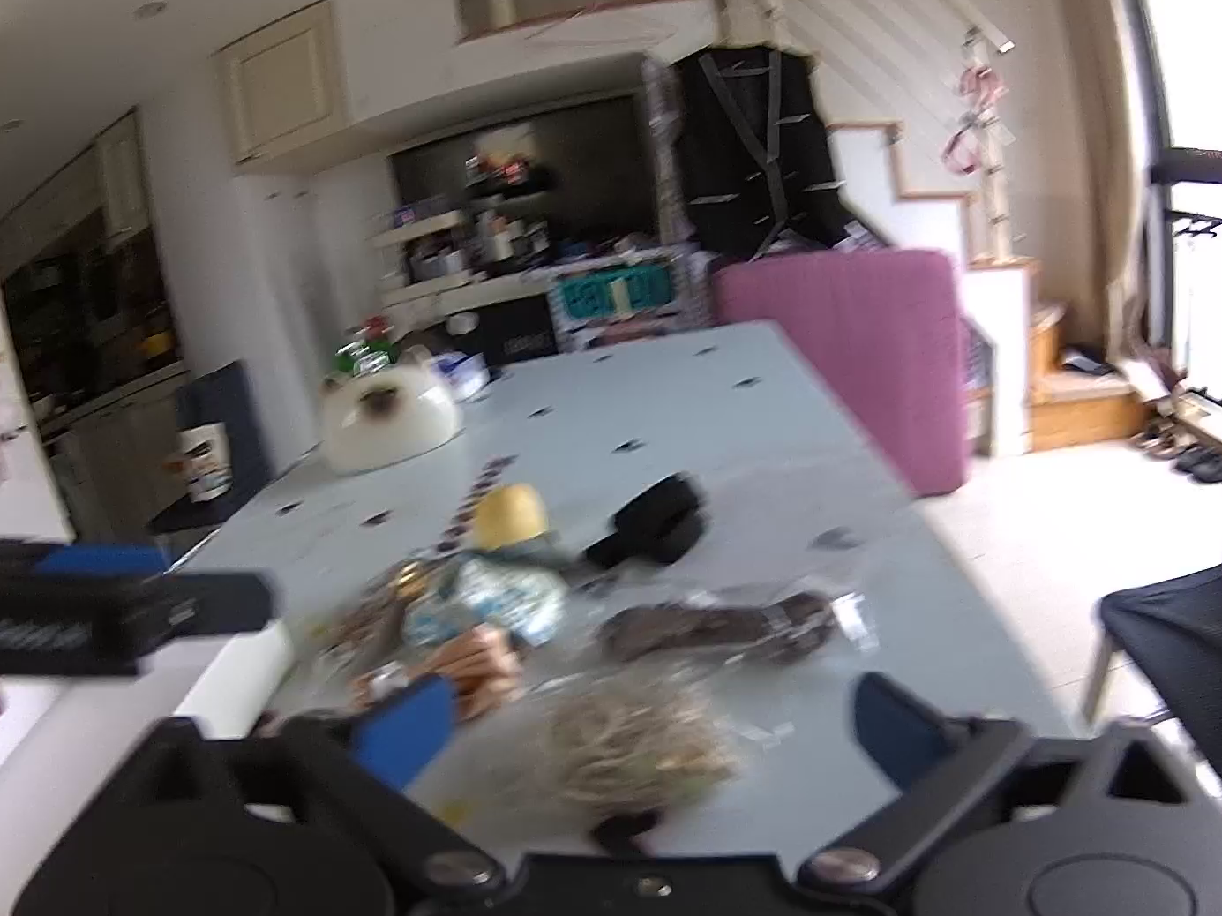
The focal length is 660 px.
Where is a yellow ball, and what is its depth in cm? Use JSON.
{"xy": [512, 511], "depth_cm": 45.0}
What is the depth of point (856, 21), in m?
1.532
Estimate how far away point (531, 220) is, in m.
2.025
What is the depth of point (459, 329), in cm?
205.9
